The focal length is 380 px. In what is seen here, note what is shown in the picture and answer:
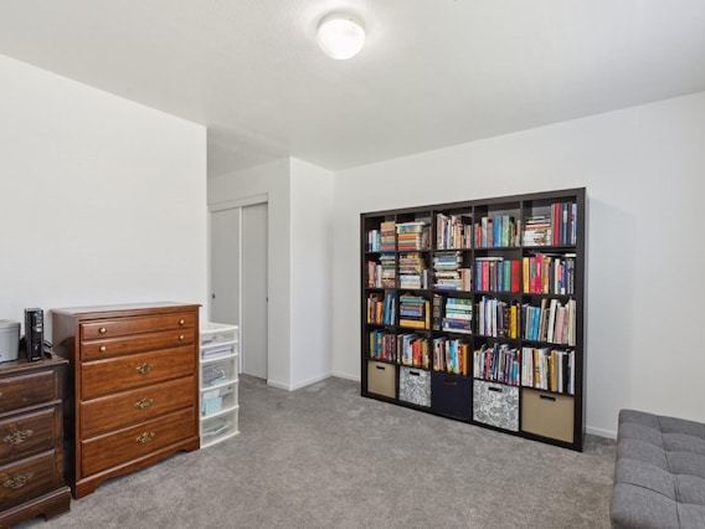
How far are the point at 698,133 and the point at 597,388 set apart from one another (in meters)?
1.92

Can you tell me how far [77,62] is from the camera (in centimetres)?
218

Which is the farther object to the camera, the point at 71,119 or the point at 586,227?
the point at 586,227

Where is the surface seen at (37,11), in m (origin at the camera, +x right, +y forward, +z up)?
(-1.49, 1.74, 1.19)

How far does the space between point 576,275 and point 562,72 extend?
1318mm

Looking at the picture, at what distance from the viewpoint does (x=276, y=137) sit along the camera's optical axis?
3383 mm

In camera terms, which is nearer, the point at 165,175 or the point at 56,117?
the point at 56,117

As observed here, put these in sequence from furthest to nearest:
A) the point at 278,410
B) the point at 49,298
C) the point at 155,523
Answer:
1. the point at 278,410
2. the point at 49,298
3. the point at 155,523

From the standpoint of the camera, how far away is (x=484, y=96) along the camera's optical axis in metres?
2.61

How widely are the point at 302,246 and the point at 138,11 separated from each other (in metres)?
2.57

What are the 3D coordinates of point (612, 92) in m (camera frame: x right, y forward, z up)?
(1.74, 2.56, 1.15)

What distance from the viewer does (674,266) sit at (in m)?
2.65

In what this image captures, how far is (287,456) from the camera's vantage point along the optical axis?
2514 millimetres

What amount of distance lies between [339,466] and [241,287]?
8.86 feet

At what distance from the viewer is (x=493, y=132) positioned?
3282 mm

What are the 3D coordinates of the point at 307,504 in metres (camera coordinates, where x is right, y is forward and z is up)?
(-0.24, 2.00, -1.29)

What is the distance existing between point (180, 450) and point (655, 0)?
3589mm

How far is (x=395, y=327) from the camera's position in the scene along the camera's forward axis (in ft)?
11.7

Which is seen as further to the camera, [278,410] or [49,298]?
[278,410]

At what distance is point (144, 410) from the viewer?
230cm

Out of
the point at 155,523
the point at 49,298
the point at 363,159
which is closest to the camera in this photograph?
the point at 155,523

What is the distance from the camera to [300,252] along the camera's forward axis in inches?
160

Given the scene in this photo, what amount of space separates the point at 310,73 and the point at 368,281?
6.72ft
